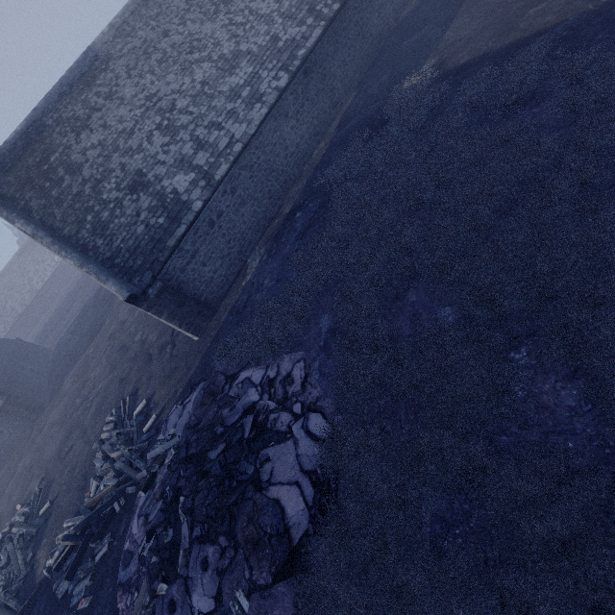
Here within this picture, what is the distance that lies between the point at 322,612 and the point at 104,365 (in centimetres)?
1968

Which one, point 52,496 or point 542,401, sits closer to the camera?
point 542,401

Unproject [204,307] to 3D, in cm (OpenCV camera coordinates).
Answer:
(-433, -2, 1290)

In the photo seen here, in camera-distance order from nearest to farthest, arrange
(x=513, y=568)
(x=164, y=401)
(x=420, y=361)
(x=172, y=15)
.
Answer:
(x=513, y=568) → (x=420, y=361) → (x=164, y=401) → (x=172, y=15)

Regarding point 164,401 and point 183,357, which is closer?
point 164,401

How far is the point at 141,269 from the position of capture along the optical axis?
11688mm

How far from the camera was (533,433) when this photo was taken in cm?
461

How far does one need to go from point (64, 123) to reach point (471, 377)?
18.0 meters

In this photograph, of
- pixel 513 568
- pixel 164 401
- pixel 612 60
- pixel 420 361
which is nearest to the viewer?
pixel 513 568

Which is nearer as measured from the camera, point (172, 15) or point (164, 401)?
point (164, 401)

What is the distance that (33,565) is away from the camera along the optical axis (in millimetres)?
12367

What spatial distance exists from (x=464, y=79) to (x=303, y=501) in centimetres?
1323

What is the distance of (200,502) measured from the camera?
719 centimetres

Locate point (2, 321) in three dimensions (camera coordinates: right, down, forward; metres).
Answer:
(-55.90, 2.55, 56.34)

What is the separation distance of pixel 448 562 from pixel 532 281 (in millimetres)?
4481

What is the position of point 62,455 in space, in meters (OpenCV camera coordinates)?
(-13.05, 7.87, 16.41)

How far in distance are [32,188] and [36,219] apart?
1.45 m

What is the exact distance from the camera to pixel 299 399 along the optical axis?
303 inches

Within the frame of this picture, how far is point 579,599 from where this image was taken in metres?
3.52

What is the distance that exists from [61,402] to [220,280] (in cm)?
1771

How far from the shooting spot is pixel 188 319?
12.6 metres

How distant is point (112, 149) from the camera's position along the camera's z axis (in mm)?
12867

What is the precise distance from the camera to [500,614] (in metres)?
3.74
